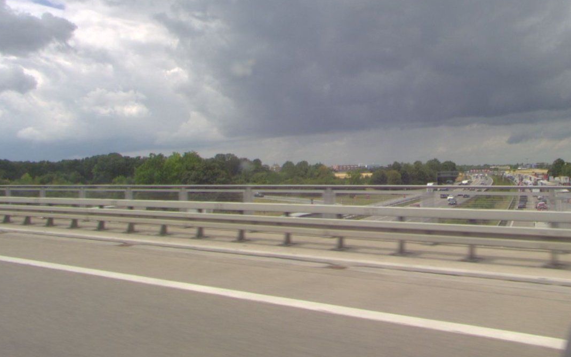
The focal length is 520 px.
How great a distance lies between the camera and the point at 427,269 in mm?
7963

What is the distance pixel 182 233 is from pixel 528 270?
846cm

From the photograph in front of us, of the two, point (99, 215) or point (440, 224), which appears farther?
point (99, 215)

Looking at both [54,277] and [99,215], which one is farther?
[99,215]

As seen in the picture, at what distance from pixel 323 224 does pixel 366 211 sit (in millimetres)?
911

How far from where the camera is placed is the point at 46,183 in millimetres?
19181

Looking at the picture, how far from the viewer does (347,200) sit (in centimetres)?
1114

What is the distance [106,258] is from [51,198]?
7.40 m

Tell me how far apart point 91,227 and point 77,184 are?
3.12 m

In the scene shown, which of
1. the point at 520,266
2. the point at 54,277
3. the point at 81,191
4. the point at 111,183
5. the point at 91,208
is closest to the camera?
the point at 520,266

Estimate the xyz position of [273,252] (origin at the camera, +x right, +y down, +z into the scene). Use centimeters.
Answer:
(-20, 136, 1015)

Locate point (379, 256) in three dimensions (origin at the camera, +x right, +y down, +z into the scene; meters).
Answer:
(1.68, 1.33, 9.14)

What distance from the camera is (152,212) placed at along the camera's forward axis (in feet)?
43.8

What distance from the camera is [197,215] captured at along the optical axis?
12.3 m

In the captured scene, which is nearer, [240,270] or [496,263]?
[496,263]

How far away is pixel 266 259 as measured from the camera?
32.2 feet

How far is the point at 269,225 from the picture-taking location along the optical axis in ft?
35.5

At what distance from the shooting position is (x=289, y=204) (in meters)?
10.8

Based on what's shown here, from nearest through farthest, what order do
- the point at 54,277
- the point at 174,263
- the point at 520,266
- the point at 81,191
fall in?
the point at 520,266 < the point at 54,277 < the point at 174,263 < the point at 81,191

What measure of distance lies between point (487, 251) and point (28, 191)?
16.8 metres

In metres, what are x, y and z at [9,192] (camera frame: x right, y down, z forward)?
(-9.91, 0.49, 20.99)

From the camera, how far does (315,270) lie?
28.1 ft

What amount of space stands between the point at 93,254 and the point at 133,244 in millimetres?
1451
